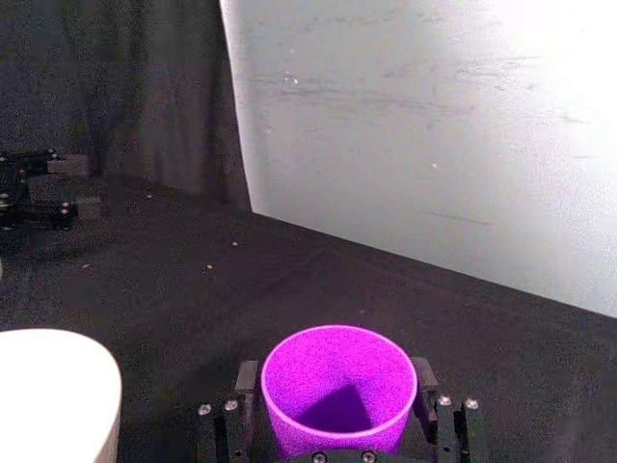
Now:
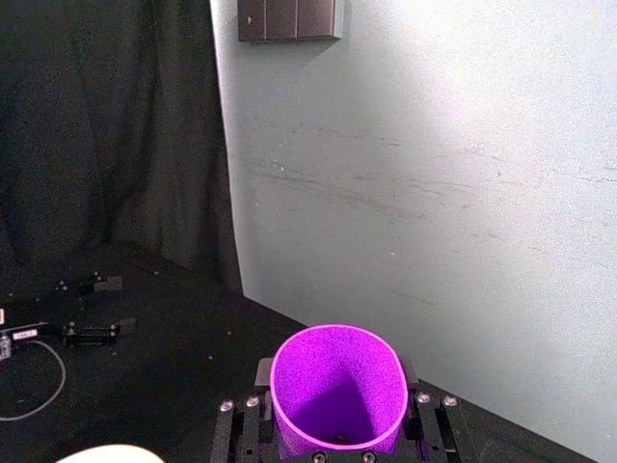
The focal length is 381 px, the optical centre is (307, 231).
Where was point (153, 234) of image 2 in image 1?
[151, 169]
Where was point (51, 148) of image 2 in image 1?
[16, 49]
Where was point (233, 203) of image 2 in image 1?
[241, 134]
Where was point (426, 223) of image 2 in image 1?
[478, 118]
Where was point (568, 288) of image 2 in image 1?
out of view
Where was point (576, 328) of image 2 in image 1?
out of view
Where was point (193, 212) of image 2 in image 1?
[195, 142]
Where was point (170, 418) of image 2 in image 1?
[146, 331]
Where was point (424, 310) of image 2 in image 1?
[476, 233]
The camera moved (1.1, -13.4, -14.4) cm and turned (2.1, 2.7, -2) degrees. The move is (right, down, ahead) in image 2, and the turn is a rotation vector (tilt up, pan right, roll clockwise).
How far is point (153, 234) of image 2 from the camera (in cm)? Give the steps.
Match in image 1: (151, 169)
Lens distortion: small
Corrected for the turn = (151, 169) rotated by (-2.1, -2.7, 2) degrees = (133, 176)
Parallax in y = 176 − 234 = -58 px
Pixels from centre = 176 − 231 = -55 px
Depth = (focal length × move down − pixels from centre × move ahead) / parallax = (381 × (-13.4) − (-55) × (-14.4)) / (-58) = (-5105.4 − 792) / (-58) = -5897.4 / (-58) = 101.7 cm
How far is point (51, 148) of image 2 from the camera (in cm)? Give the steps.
Match in image 1: (16, 49)
Lens distortion: small
Corrected for the turn = (16, 49) rotated by (-2.1, -2.7, 2) degrees = (-1, 49)
Parallax in y = 49 − 148 = -99 px
Pixels from centre = 49 − 231 = -182 px
Depth = (focal length × move down − pixels from centre × move ahead) / parallax = (381 × (-13.4) − (-182) × (-14.4)) / (-99) = (-5105.4 − 2620.8) / (-99) = -7726.2 / (-99) = 78.0 cm
